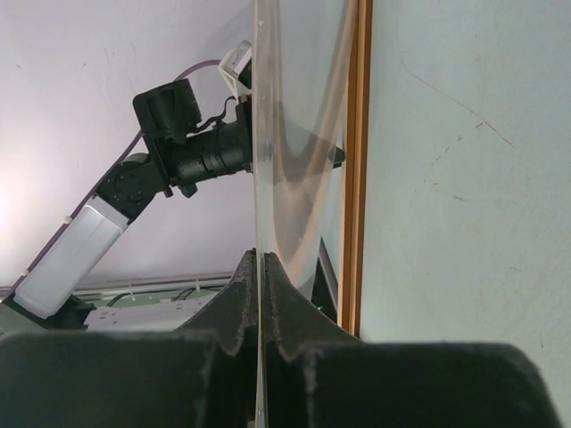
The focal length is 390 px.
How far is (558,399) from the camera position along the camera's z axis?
183 mm

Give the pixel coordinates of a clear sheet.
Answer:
(302, 134)

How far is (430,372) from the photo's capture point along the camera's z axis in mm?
32

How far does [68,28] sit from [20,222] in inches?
15.86

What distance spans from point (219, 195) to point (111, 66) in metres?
0.307

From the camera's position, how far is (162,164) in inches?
17.21

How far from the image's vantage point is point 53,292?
1.520 ft

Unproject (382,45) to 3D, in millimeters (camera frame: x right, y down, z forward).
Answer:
(85, -150, 344)

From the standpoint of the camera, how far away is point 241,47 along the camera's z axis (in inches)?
17.23

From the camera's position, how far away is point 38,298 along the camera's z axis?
0.461m

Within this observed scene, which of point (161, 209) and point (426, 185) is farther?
point (161, 209)

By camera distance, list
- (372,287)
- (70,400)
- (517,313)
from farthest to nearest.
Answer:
(372,287) → (517,313) → (70,400)

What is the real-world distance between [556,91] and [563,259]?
0.075 m

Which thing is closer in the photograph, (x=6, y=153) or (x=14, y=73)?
(x=14, y=73)

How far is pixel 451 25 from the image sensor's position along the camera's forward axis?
0.245 meters

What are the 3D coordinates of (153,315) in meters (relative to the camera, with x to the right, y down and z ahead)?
(-0.185, 0.141, 0.526)

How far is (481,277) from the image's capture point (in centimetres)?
23.3

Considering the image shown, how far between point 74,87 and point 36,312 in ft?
1.155
